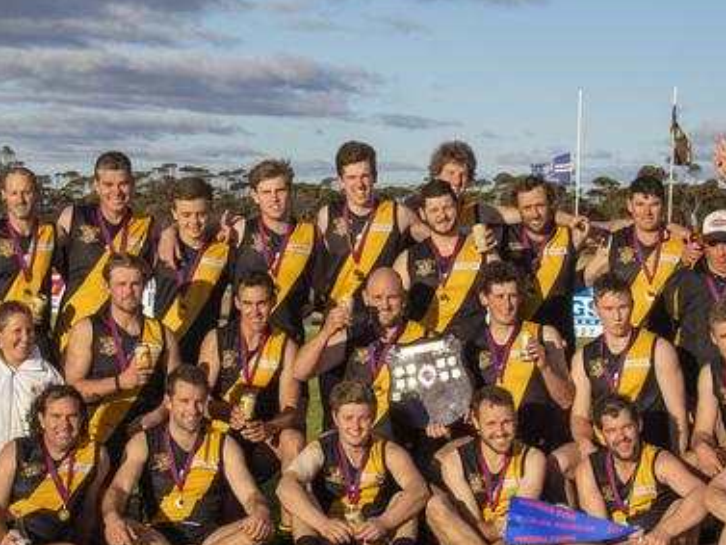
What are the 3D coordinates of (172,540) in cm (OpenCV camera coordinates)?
(-94, 132, 681)

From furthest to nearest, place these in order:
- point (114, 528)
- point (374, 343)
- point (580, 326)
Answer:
point (580, 326)
point (374, 343)
point (114, 528)

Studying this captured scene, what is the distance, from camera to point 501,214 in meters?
8.41

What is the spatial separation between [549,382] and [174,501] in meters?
2.04

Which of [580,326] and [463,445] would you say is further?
[580,326]

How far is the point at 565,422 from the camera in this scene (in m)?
7.53

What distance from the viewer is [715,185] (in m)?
54.8

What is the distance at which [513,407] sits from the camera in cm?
677

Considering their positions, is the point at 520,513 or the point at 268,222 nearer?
the point at 520,513

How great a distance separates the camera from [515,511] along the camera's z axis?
6512 mm

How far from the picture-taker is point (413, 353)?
7408mm

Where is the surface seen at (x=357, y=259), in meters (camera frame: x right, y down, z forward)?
(-0.03, -0.08, 7.98)

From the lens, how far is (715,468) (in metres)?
6.70

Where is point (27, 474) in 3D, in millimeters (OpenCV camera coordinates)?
(-1603, 967, 6564)

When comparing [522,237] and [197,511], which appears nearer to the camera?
[197,511]

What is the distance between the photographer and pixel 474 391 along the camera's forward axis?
7268mm

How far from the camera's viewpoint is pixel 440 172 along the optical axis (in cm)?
821

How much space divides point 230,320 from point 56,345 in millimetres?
994

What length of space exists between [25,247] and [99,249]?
407mm

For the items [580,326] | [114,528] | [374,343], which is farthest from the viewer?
[580,326]

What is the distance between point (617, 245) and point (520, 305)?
736 mm

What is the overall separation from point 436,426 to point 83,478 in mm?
1840

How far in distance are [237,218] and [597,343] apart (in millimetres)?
2326
